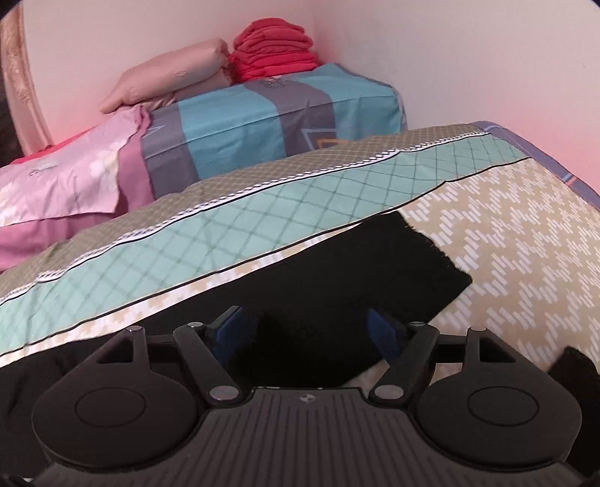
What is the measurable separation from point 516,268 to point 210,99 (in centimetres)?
91.4

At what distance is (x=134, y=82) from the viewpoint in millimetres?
721

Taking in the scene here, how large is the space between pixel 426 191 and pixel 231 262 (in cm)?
20.2

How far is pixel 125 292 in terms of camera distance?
0.696ft

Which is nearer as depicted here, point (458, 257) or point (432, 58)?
point (458, 257)

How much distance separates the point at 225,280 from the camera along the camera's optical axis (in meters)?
0.214

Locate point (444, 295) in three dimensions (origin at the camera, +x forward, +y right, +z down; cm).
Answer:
(18.2, 10.0, 3.7)

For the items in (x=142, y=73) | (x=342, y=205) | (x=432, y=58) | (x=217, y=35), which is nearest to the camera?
(x=342, y=205)

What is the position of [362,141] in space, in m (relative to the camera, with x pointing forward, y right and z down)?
(0.368, 0.078, -0.141)

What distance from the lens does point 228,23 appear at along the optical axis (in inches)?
34.74

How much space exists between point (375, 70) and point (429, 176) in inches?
29.49

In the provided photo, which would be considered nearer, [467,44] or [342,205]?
[342,205]

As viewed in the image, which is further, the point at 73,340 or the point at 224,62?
the point at 224,62

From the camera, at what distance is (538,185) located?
0.862 feet

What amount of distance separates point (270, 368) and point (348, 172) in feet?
0.722

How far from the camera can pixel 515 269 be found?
0.185 metres

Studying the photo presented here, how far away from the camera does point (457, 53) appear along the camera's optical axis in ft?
1.618

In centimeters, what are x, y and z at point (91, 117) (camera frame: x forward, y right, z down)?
(90.1, -97.5, -57.4)

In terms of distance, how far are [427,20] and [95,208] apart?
1.028 metres

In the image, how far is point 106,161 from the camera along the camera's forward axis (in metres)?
0.574

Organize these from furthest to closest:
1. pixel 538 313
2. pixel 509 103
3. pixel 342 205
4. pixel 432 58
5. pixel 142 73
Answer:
pixel 142 73, pixel 432 58, pixel 509 103, pixel 342 205, pixel 538 313

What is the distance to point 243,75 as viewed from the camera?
0.962 meters

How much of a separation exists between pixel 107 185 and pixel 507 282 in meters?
0.814
